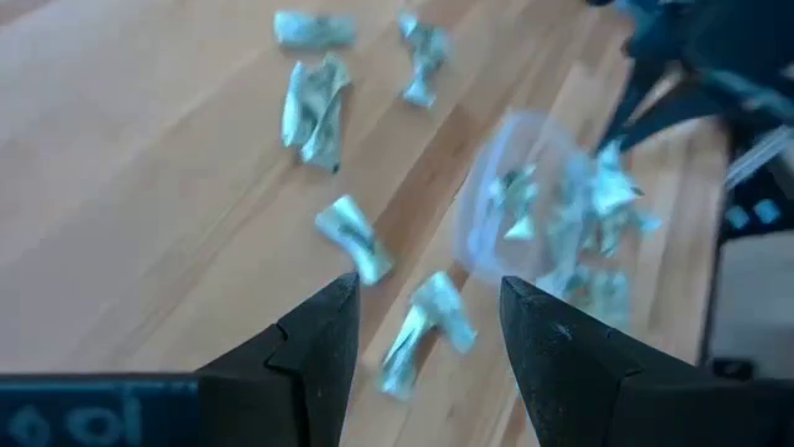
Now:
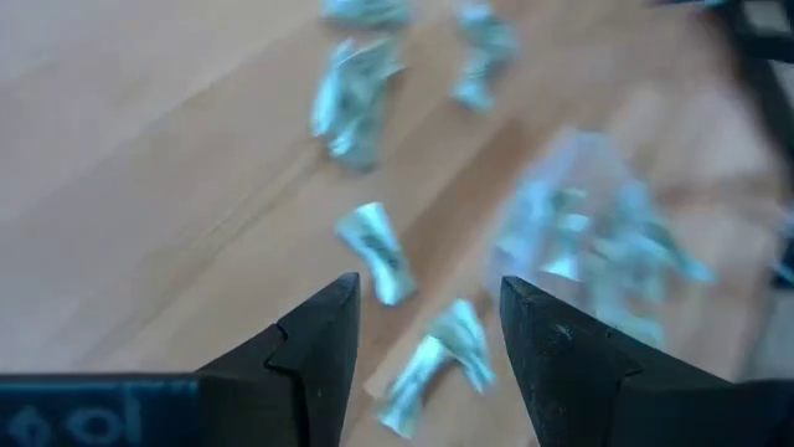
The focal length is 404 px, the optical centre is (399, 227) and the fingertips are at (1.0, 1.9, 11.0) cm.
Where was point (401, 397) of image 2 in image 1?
[395, 363]
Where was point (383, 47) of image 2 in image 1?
[332, 65]
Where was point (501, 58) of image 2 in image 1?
[437, 60]
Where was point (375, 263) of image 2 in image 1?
[355, 249]
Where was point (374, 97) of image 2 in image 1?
[330, 107]
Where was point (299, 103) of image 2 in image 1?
[267, 121]
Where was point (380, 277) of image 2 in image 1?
[360, 261]
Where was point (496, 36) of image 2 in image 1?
[434, 41]
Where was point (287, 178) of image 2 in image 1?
[265, 185]
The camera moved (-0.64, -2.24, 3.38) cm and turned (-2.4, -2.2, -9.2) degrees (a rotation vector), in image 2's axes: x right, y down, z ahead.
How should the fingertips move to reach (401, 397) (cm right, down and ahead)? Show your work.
Match in image 1: (395, 363)
Lens distortion: small
Corrected for the turn = (395, 363) rotated by (2.4, 2.2, 9.2) degrees = (390, 343)
Parallax in y = 343 - 397 = -54 px
Pixels from centre = 343 - 227 = 116 px
Depth = (focal length * move down - pixels from centre * move ahead) / parallax = (404 * (-2.24) - 116 * 3.38) / (-54) = (-904.96 - 392.08) / (-54) = -1297.04 / (-54) = 24.0 cm
Right of the camera = (x - centre x) * depth / focal length = (401 - 399) * 24.0 / 404 = 0.1 cm
Down from the camera = (y - centre y) * depth / focal length = (397 - 227) * 24.0 / 404 = 10.1 cm
Offset = (right, down, depth) - fingertips = (0.1, 10.1, 24.0) - (1.0, 1.9, 11.0) = (-0.9, 8.2, 13.0) cm
Between the fingers? no
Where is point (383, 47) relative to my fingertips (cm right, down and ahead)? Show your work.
Match in image 1: (332, 65)
Lens distortion: small
Corrected for the turn = (332, 65) rotated by (2.4, 2.2, 9.2) degrees = (375, 38)
Parallax in y = 38 - 47 = -9 px, too small to triangulate
Depth: about 25.3 cm
Right of the camera = (x - centre x) * depth / focal length = (383 - 399) * 25.3 / 404 = -1.0 cm
Down from the camera = (y - centre y) * depth / focal length = (47 - 227) * 25.3 / 404 = -11.3 cm
Offset = (right, down, depth) - fingertips = (-1.0, -11.3, 25.3) - (1.0, 1.9, 11.0) = (-2.0, -13.2, 14.3) cm
Between the fingers? no
